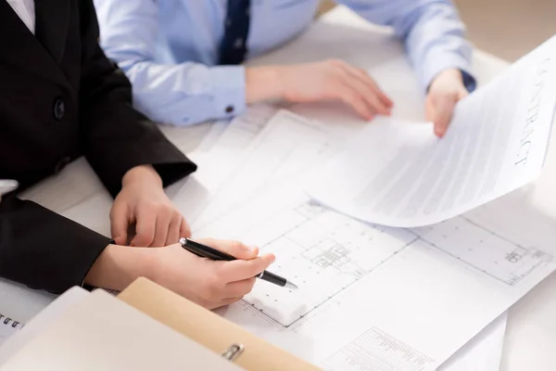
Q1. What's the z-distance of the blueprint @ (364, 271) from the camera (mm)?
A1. 1222mm

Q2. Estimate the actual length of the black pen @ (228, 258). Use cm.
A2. 13.3cm

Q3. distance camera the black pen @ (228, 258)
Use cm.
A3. 116.8cm

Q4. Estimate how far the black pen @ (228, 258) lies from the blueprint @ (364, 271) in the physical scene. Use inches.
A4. 6.3in

